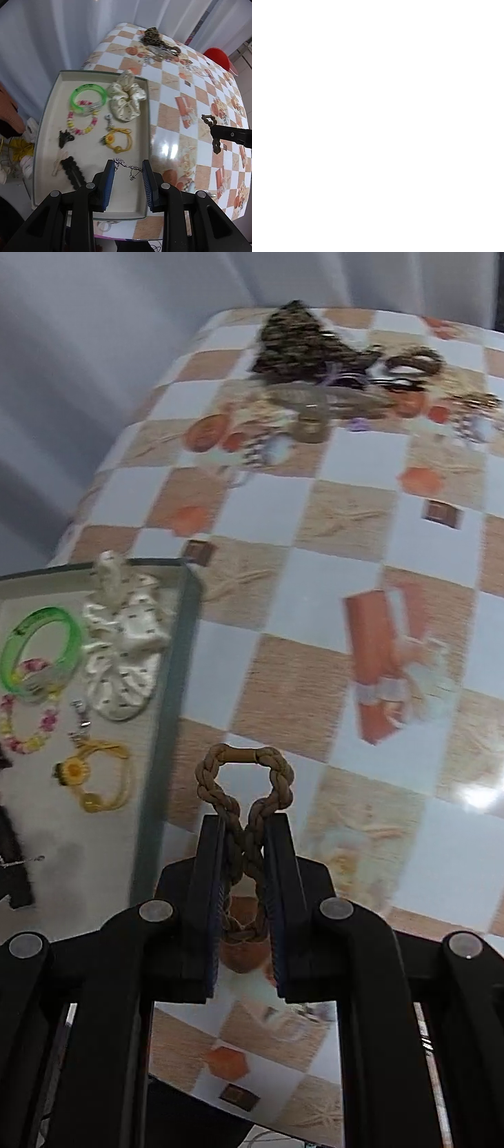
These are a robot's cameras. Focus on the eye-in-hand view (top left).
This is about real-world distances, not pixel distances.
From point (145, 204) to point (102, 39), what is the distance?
56.7 centimetres

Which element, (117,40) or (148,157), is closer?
(148,157)

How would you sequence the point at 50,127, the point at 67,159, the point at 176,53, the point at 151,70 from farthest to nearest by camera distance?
the point at 176,53 > the point at 151,70 > the point at 50,127 > the point at 67,159

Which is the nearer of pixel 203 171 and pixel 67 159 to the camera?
pixel 67 159

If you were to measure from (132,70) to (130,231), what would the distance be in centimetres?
39.6

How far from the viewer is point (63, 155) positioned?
0.665ft

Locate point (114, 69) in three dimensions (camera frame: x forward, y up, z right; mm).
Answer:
(300, 156, -33)

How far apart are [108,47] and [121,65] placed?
0.100m

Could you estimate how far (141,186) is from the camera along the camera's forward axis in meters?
0.212

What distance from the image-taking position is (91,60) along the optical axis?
0.991 ft

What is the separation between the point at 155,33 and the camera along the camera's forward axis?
357mm

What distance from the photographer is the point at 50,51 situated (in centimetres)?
33.2

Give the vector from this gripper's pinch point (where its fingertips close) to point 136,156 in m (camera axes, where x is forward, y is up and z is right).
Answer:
(0.101, -0.020, 0.017)

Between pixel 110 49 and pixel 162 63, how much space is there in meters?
0.178

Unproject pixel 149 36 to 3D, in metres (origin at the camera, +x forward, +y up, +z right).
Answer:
(0.352, 0.341, 0.084)

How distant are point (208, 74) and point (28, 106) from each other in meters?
0.896

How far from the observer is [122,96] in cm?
23.7

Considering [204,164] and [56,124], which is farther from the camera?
[204,164]

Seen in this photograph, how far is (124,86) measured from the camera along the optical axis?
0.246m

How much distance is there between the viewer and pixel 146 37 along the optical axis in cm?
35.7

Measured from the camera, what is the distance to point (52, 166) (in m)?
0.191

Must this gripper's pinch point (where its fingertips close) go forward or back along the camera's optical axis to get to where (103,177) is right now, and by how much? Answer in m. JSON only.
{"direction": "back", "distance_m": 0.041}

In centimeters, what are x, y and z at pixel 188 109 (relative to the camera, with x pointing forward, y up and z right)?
(30.4, 5.0, 17.7)

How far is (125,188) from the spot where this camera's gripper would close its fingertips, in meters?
0.109

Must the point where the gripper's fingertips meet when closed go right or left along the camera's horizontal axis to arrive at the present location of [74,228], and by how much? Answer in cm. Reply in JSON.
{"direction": "left", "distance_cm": 2.9}

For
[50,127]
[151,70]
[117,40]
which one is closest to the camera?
[50,127]

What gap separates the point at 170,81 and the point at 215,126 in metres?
0.233
